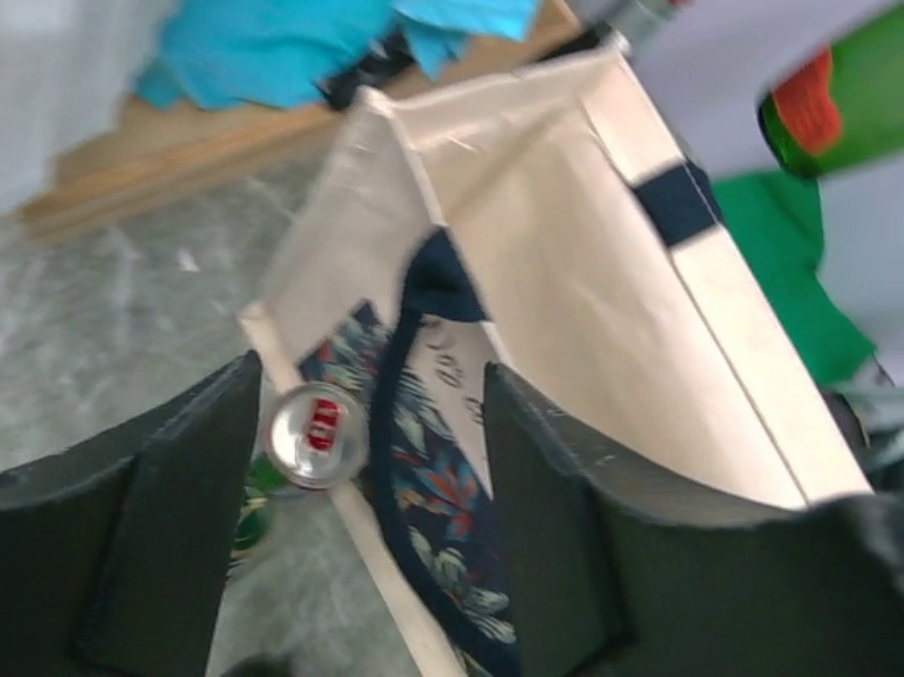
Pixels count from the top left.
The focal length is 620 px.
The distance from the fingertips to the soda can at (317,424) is 16.1 centimeters.
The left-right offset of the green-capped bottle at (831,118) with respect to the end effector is 21.7 centimeters to the right.
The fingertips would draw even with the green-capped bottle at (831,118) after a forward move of 18.1 centimeters.
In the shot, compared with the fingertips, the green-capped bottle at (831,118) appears higher.
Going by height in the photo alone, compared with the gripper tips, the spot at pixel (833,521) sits lower.
